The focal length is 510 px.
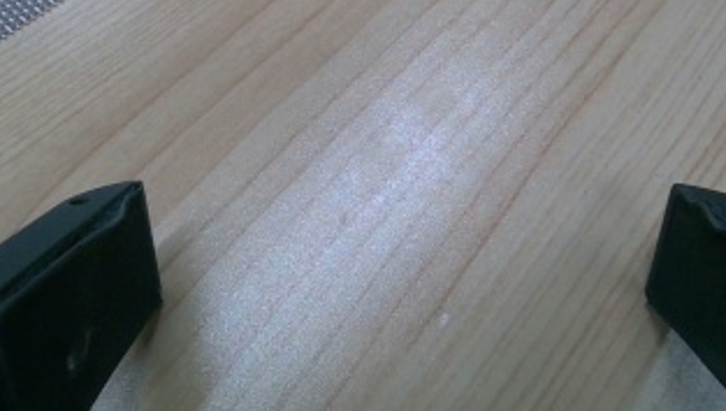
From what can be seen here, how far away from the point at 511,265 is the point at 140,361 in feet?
0.237

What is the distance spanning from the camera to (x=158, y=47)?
0.393 ft

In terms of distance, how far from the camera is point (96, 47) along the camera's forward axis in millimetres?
120

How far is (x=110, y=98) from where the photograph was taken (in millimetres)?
114

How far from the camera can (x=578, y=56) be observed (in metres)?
0.119

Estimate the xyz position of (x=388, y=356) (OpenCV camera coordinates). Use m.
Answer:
(0.005, 0.028, 0.092)

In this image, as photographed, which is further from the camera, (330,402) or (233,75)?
(233,75)

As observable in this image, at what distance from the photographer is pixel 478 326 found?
0.309 feet

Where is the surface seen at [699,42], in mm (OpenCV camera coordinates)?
(82, -39, 120)

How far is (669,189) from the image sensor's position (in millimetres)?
105

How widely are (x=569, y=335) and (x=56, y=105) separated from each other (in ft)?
0.390

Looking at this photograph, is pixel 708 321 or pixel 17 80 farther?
pixel 17 80

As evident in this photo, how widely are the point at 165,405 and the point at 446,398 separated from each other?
5.0 cm

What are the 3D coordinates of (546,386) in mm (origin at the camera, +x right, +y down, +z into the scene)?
(33, 33, 90)

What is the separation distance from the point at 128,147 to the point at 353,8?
0.062 meters

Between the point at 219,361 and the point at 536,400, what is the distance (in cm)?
5.8

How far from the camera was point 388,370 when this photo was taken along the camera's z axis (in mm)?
91

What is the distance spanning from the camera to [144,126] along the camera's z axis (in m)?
0.111

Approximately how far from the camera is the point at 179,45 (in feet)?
0.394

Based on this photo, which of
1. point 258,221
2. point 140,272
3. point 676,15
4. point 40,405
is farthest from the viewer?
point 676,15

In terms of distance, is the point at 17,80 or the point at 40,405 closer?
the point at 40,405

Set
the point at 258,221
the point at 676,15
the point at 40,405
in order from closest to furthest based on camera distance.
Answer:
the point at 40,405
the point at 258,221
the point at 676,15

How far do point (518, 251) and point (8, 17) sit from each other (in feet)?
0.430
